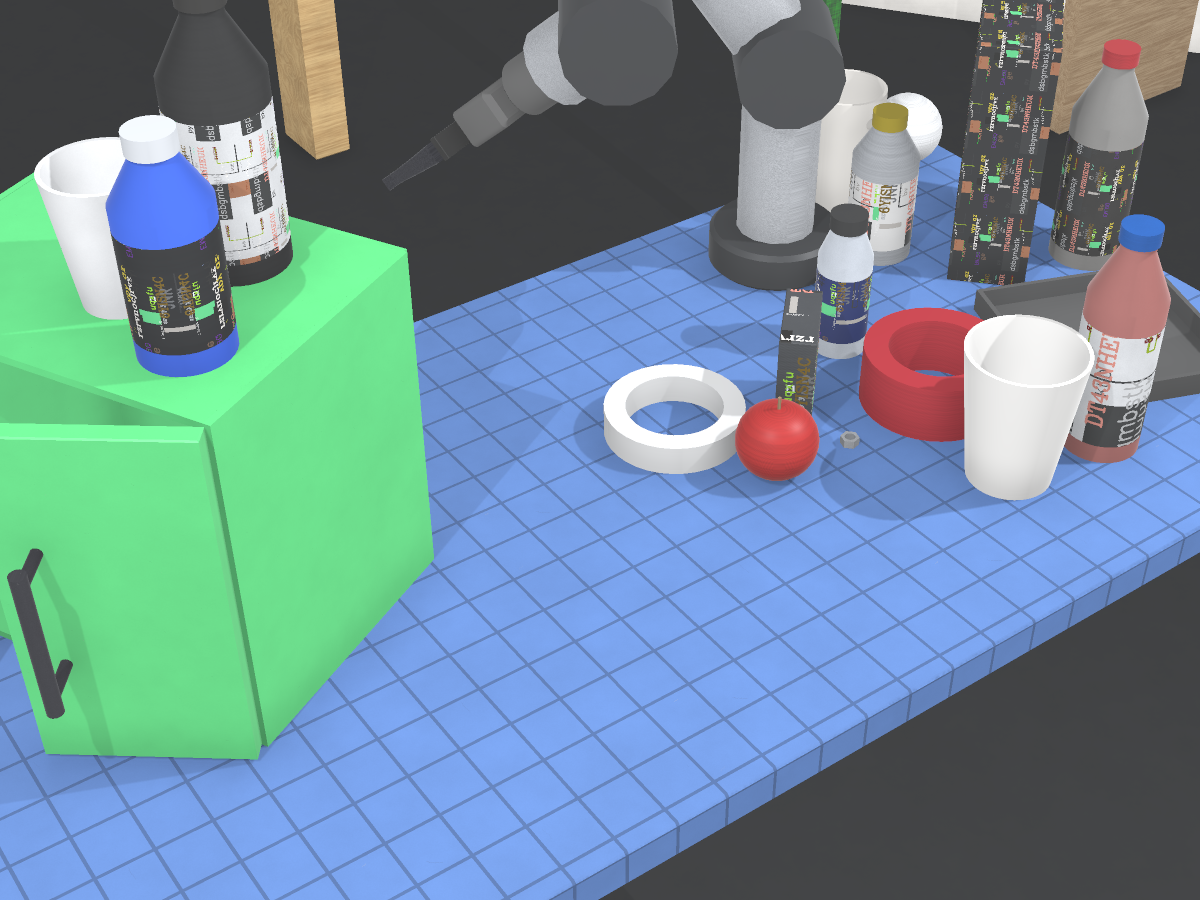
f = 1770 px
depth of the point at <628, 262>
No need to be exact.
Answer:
approx. 1.6 m
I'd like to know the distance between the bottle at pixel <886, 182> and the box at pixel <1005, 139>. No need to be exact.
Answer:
approx. 0.1 m
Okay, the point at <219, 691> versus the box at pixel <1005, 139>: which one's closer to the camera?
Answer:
the point at <219, 691>
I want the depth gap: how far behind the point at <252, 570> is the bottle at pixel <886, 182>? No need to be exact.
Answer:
approx. 0.5 m
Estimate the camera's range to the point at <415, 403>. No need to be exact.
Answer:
approx. 1.2 m
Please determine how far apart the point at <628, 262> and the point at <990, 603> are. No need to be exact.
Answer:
approx. 0.5 m
